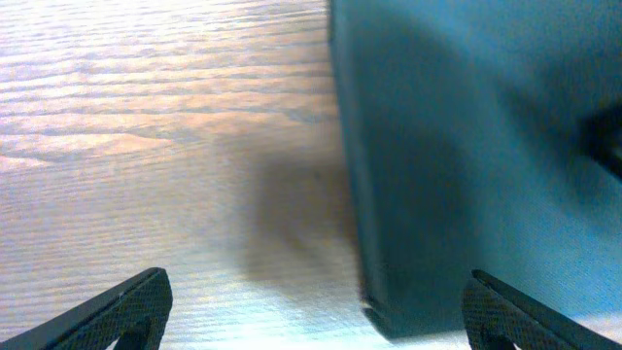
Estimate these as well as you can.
The range offset of the surface at (237, 40) beyond the surface at (127, 247) is 4 cm.
The range offset of the surface at (90, 68) beyond the surface at (196, 278) is 4 cm.
The scene depth at the surface at (61, 98) is 23 cm.
From the lens, the surface at (78, 67) is about 23 cm away.
The estimated depth of the surface at (25, 157) from the camera is 21 cm.
The distance of the surface at (25, 157) from the surface at (90, 68) is about 8 cm.
